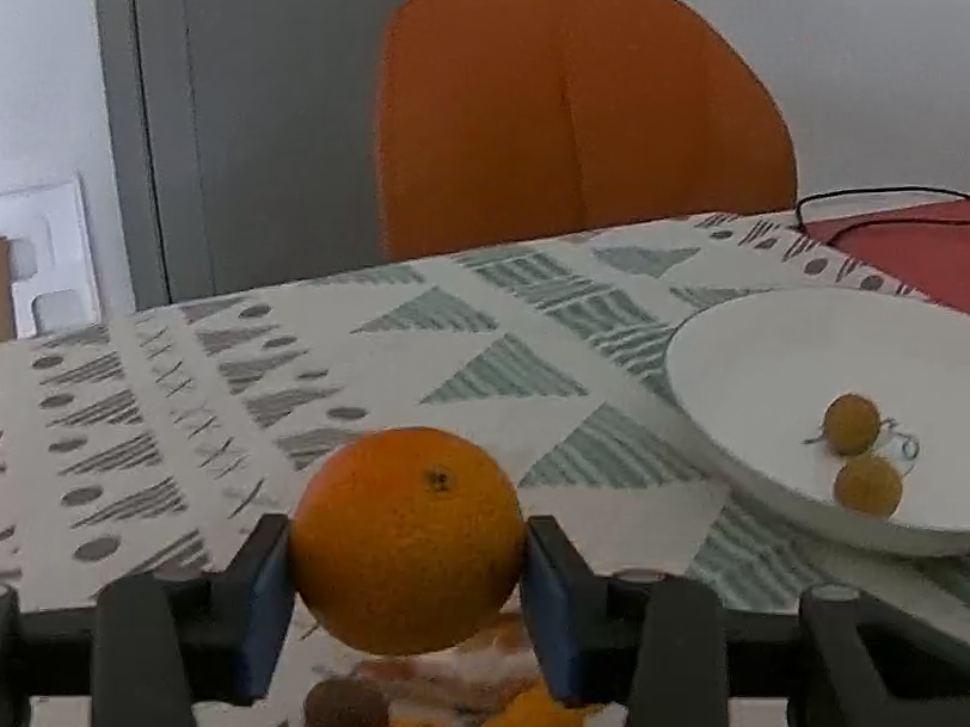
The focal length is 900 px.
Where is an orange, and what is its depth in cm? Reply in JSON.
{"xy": [405, 533], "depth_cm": 13.7}
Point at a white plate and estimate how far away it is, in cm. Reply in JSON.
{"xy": [756, 365], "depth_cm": 40.1}
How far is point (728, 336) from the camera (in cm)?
40.5
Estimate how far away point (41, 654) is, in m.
0.091
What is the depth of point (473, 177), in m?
0.804
